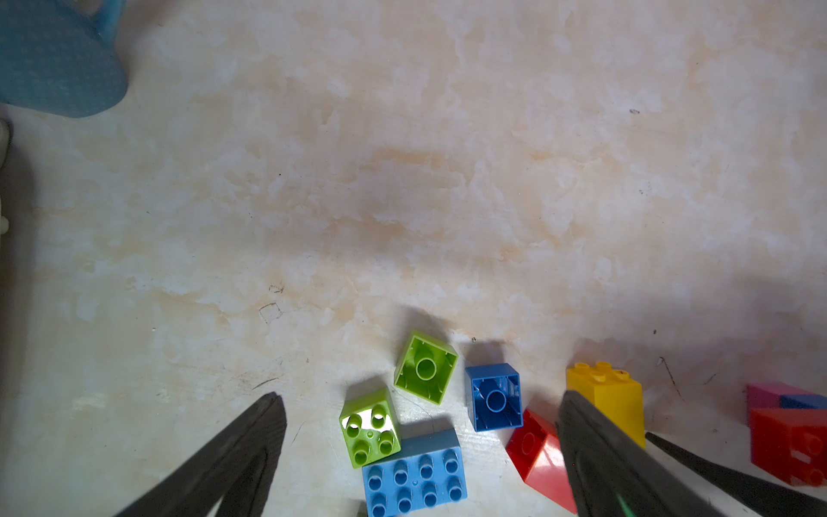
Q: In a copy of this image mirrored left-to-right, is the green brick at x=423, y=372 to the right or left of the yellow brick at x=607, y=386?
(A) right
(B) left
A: A
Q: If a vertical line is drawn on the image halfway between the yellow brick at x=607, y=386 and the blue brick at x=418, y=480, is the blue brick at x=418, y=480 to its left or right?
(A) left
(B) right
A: A
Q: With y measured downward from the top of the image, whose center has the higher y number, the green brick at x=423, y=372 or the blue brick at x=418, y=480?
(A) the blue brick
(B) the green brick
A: A
